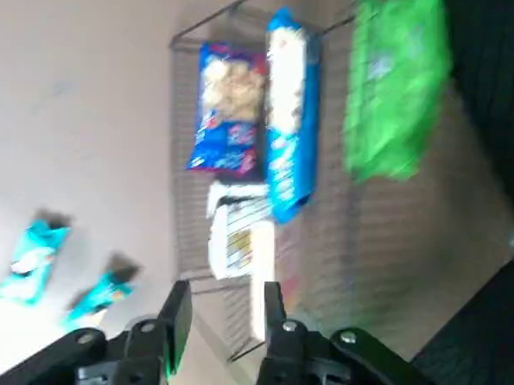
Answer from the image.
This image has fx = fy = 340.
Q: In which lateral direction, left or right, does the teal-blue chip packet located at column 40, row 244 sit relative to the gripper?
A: left
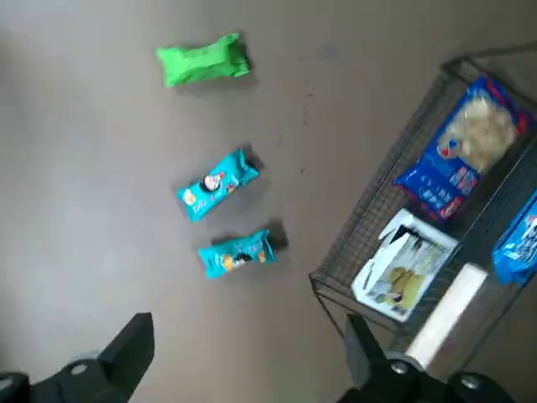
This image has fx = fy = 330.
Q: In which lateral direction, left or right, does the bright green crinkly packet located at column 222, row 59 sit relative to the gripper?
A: left
